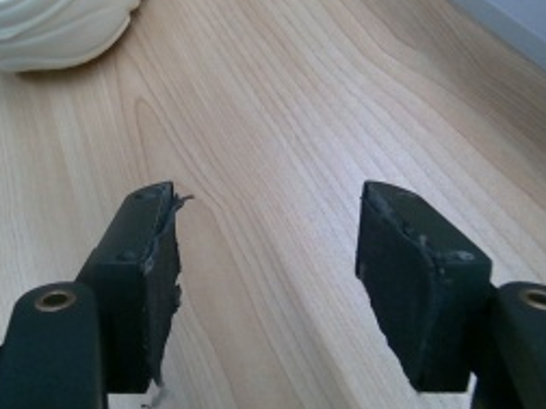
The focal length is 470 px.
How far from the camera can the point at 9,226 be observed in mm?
216

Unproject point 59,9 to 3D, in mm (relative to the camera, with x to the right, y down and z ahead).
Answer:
(-110, -100, 230)

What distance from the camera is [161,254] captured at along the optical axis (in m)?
0.077

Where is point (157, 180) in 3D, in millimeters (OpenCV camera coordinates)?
(-54, -11, 215)

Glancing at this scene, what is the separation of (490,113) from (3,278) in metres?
0.224

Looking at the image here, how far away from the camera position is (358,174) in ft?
0.657

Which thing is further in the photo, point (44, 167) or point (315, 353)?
point (44, 167)

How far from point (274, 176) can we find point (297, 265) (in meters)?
0.042

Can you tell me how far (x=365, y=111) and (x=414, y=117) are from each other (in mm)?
21

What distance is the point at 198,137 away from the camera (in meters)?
0.222

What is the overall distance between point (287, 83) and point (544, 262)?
13.1 cm

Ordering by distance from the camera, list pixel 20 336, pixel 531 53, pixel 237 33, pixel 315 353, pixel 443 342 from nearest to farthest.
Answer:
pixel 20 336
pixel 443 342
pixel 315 353
pixel 531 53
pixel 237 33

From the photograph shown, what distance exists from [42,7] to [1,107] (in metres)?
0.066

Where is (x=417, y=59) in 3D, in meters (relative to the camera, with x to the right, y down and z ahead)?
(0.066, -0.067, 0.223)

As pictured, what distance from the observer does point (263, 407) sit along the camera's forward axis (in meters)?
0.164

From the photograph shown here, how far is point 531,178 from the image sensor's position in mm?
188

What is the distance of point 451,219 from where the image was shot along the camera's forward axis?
185 mm

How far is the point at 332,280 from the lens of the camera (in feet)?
0.593

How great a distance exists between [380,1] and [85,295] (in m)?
0.229

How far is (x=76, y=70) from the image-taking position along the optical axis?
0.258 metres

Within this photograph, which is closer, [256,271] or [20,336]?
[20,336]

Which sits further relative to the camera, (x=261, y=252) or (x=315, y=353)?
(x=261, y=252)

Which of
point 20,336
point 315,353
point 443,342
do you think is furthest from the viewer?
point 315,353
